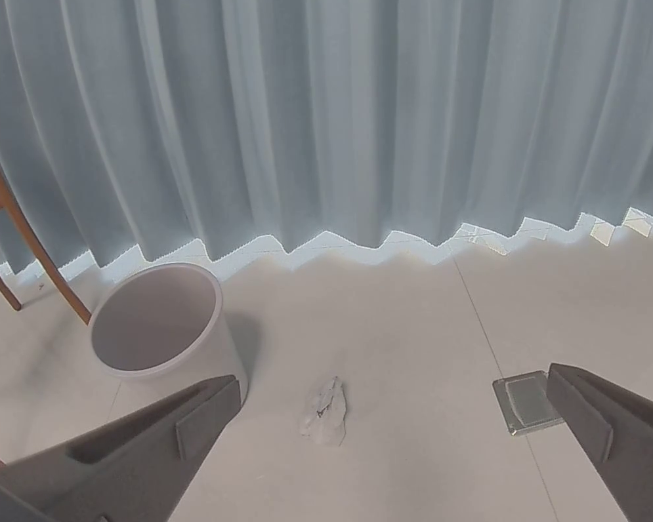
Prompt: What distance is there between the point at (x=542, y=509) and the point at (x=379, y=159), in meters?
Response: 0.736 meters.

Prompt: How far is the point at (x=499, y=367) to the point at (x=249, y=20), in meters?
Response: 0.832 meters.

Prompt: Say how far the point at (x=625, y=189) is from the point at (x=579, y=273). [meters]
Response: 0.282 meters.

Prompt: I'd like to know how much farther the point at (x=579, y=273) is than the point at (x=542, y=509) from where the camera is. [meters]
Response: 0.350 meters.

